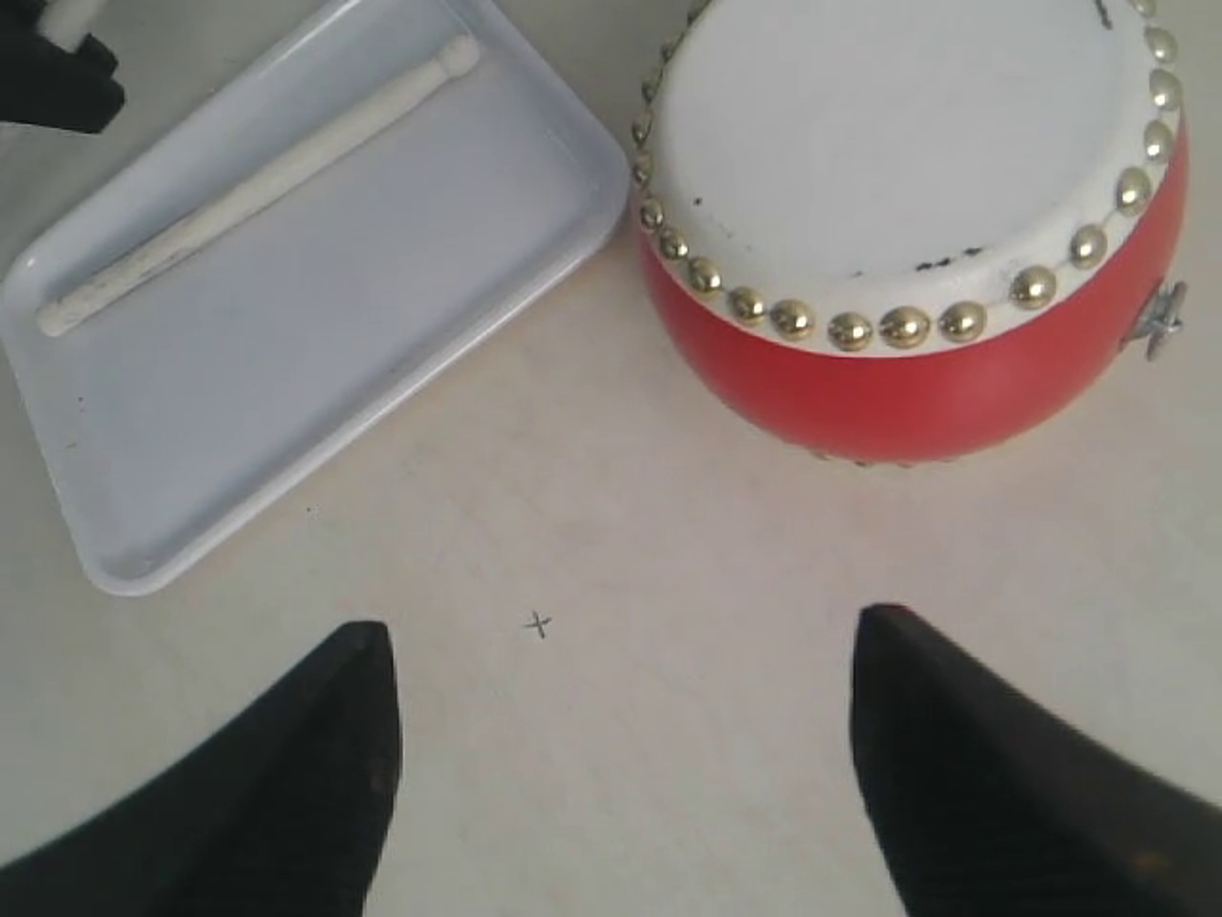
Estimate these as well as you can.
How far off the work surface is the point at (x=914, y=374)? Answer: Its height is 8.4cm.
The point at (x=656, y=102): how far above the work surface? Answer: It's 10.2cm up.
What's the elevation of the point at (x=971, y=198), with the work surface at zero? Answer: Its height is 10.4cm.
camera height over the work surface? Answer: It's 28.9cm up.
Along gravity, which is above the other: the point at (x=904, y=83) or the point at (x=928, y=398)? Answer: The point at (x=904, y=83) is higher.
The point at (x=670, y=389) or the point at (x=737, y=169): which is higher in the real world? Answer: It's the point at (x=737, y=169).
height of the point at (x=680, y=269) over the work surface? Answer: Its height is 9.5cm.
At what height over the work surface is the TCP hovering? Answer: I'd estimate 17.1cm.
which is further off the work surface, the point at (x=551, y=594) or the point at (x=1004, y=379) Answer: It's the point at (x=1004, y=379).
